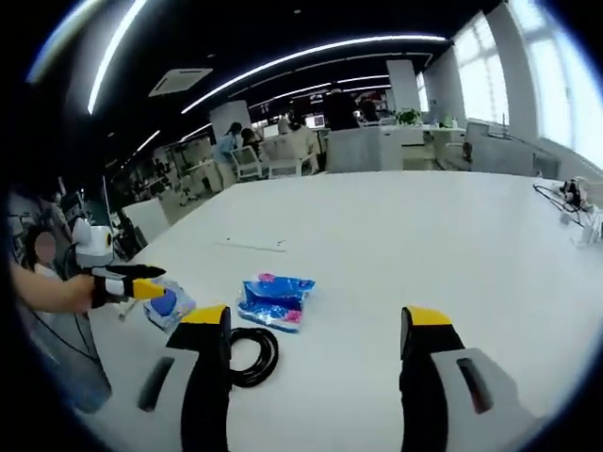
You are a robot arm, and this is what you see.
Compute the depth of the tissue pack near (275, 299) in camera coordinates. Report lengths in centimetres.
33.5
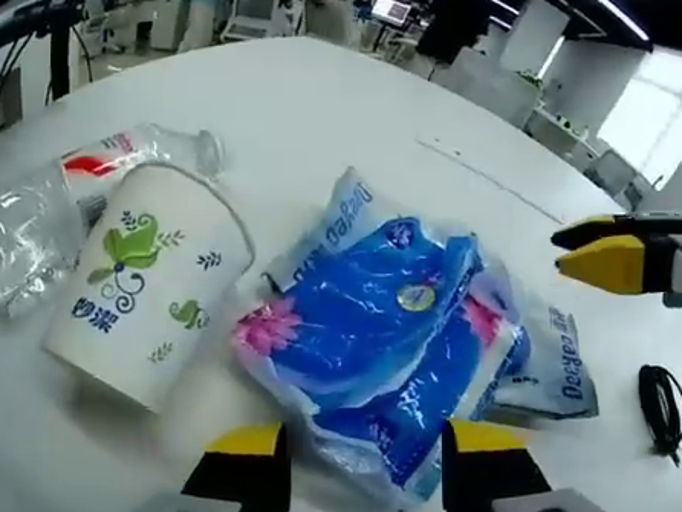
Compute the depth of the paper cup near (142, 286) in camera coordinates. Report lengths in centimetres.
8.8
